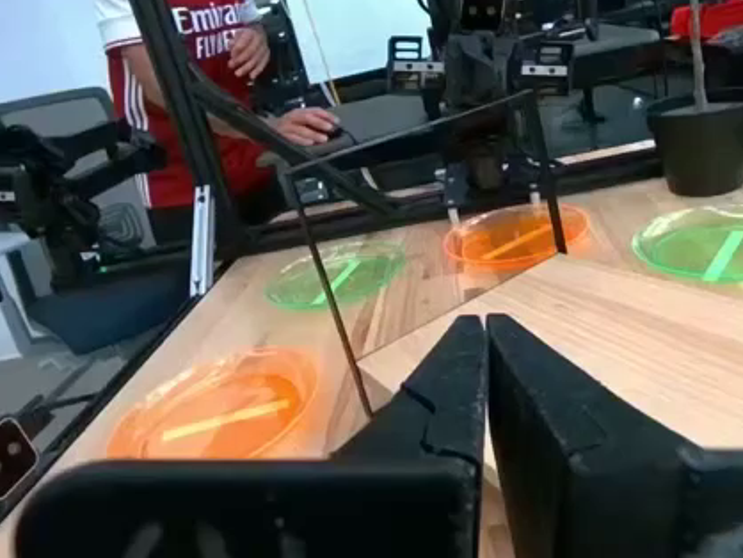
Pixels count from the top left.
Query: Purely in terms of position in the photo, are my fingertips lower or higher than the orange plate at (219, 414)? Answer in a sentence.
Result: In the photo, the fingertips appear higher than the orange plate at (219, 414).
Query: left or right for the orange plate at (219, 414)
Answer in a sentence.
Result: To bring the tool in line with the orange plate at (219, 414), nudge it left.
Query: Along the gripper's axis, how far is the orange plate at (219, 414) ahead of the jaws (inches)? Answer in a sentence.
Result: Along where the gripper points, the separation between its tips and the orange plate at (219, 414) is 10.7 inches.
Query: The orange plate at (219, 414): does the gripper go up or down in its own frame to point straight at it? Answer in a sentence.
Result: To aim directly at the orange plate at (219, 414), the end effector must shift, in its own frame, down.
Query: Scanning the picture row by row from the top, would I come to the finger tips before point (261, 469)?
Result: Yes.
